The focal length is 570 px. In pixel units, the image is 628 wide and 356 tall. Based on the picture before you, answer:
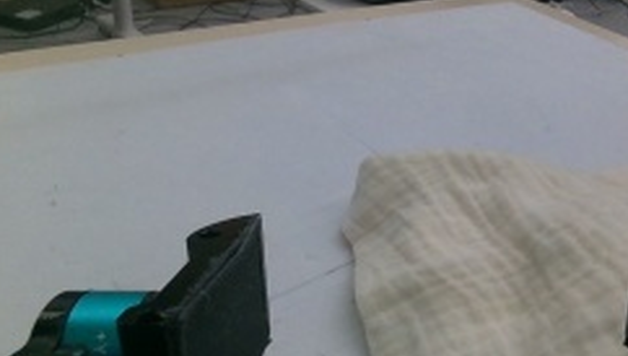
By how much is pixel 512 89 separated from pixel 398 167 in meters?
0.196

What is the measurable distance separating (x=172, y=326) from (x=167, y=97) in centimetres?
28.7

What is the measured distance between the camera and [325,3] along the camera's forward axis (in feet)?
8.095

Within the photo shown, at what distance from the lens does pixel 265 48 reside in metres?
0.412

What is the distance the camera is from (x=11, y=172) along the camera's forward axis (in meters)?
0.270

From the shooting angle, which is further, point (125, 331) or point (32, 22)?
point (32, 22)

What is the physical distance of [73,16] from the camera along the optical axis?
2150 millimetres

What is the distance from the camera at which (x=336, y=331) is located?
200 millimetres

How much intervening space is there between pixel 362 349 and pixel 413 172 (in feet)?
0.252

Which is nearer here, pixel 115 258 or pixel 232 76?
pixel 115 258

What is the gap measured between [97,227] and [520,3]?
49.6cm

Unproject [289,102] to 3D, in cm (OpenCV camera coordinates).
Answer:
(-1.3, -4.4, 34.5)

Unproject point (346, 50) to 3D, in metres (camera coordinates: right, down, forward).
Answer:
(0.025, -0.092, 0.420)

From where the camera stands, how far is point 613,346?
138 millimetres

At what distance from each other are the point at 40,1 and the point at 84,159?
2158 mm

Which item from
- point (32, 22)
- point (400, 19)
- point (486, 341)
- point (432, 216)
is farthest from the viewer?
point (32, 22)

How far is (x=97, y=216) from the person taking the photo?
247 millimetres

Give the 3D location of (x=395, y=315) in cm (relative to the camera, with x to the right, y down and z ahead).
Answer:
(2.8, 4.7, 18.9)

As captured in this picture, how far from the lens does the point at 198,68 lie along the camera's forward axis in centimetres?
37.4

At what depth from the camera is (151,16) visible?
7.456 ft

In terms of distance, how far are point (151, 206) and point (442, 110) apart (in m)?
0.187

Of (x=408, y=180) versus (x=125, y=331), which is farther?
(x=408, y=180)

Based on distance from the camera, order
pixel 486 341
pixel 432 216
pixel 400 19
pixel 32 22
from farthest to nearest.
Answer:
pixel 32 22, pixel 400 19, pixel 432 216, pixel 486 341
